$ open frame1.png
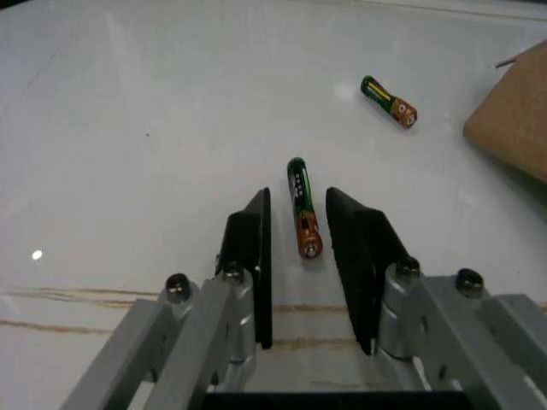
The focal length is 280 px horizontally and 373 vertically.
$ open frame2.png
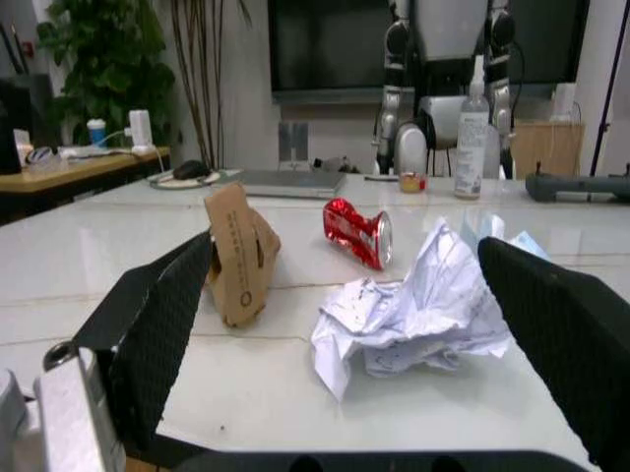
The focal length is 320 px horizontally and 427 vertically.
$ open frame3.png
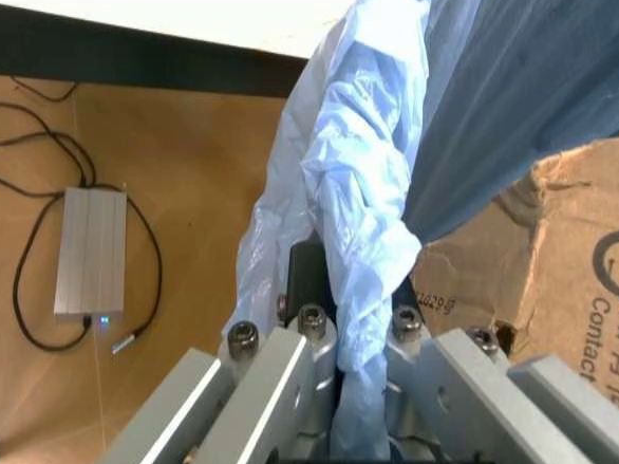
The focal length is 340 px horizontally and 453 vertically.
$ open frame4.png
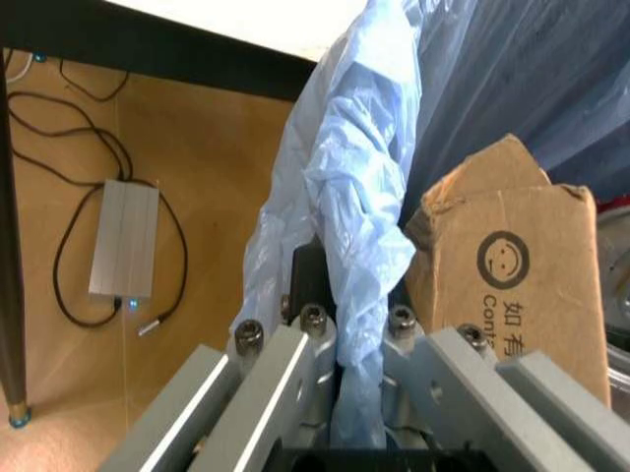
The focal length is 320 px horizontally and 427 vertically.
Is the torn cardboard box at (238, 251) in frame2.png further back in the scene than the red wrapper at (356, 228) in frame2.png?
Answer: no
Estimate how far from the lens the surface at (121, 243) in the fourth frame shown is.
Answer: 80.9 centimeters, roughly.
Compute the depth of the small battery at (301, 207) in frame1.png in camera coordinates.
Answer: It's 12.9 centimeters away.
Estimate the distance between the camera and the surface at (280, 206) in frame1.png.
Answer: It's 13.8 centimeters away.
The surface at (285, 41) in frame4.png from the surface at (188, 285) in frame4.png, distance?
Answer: About 77.8 centimeters, straight-line.
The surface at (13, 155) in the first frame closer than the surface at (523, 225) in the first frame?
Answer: no
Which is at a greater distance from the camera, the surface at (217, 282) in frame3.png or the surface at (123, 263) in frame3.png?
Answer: Probably the surface at (217, 282) in frame3.png.
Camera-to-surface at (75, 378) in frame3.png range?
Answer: I'd estimate 72.4 centimeters.
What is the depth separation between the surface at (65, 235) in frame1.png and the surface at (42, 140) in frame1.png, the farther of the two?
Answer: Estimated 4.2 centimeters.
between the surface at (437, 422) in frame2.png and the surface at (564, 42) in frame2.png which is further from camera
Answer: The surface at (564, 42) in frame2.png is the farther one.
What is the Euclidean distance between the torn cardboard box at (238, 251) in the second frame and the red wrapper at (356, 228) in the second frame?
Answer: They're about 19.1 centimeters apart.
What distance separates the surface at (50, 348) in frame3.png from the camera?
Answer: Roughly 72.4 centimeters.
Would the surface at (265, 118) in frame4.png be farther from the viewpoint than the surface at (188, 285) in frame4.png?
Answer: yes
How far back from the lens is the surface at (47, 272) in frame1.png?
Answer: Maybe 11.5 centimeters.
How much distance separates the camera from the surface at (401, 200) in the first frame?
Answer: Close to 13.8 centimeters.
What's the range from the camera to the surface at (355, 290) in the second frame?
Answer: Its depth is about 31.3 centimeters.
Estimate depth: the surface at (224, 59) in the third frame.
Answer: Its depth is about 21.0 centimeters.
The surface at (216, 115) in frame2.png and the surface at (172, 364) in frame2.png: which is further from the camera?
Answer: The farther one is the surface at (216, 115) in frame2.png.
